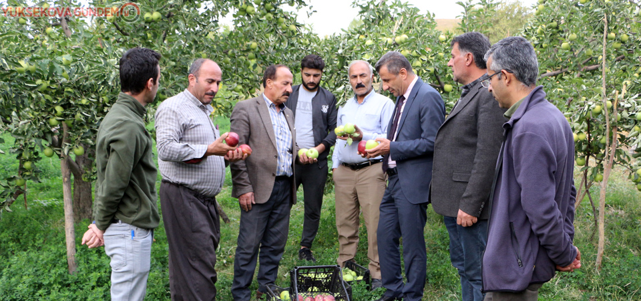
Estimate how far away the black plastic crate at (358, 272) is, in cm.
425.0
